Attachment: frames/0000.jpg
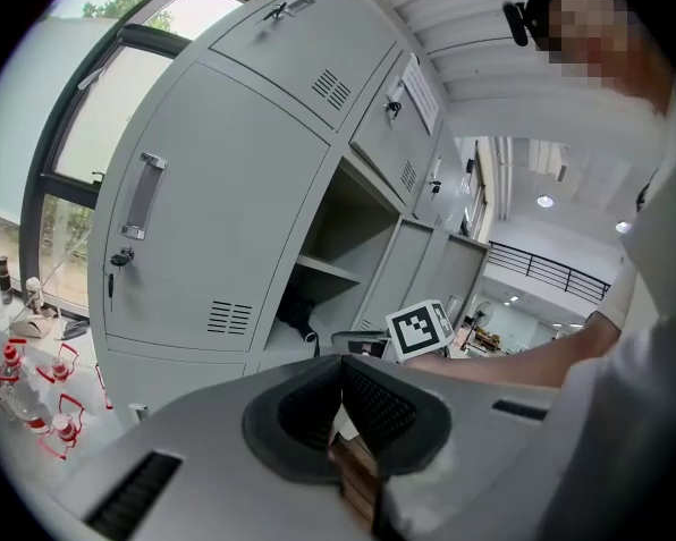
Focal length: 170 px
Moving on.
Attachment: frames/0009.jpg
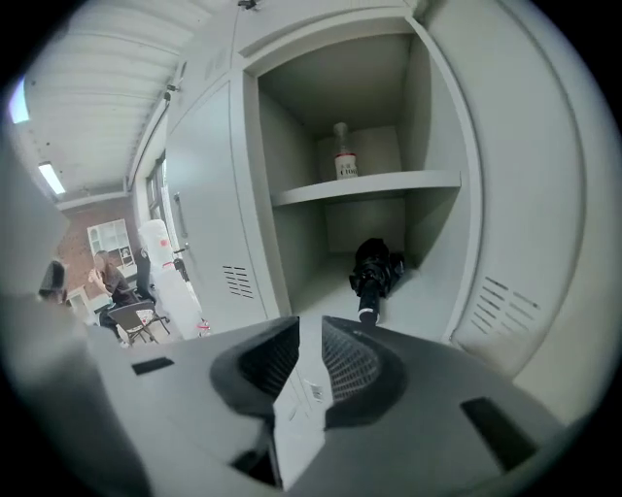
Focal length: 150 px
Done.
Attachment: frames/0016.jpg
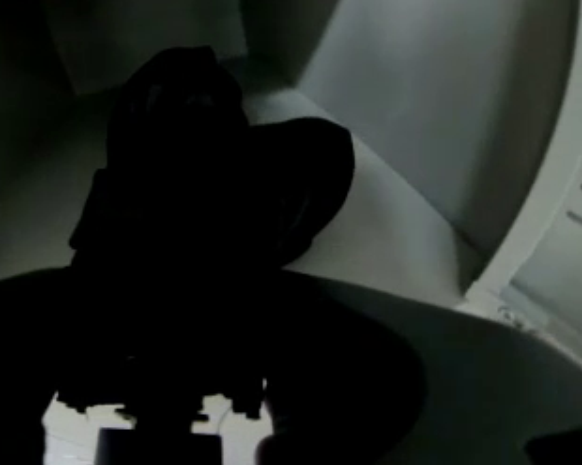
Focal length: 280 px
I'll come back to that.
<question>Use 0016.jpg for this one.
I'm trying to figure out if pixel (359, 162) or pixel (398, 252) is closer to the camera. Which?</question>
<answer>Pixel (398, 252).</answer>
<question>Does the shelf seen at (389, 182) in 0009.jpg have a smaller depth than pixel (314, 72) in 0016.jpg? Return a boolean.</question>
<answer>True</answer>
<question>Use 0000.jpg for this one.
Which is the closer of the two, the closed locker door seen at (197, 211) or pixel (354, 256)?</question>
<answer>The closed locker door seen at (197, 211).</answer>
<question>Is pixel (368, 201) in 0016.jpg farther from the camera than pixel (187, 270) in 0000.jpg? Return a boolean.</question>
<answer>False</answer>
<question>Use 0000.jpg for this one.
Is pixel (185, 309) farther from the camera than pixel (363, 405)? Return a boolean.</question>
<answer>True</answer>
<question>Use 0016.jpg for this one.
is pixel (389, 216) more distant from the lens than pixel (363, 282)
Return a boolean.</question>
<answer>True</answer>
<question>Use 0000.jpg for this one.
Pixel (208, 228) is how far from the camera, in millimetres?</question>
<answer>Roughly 201 mm.</answer>
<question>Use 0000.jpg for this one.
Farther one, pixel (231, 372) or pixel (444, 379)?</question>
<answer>Pixel (231, 372).</answer>
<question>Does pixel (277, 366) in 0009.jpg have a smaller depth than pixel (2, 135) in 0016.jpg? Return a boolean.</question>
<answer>True</answer>
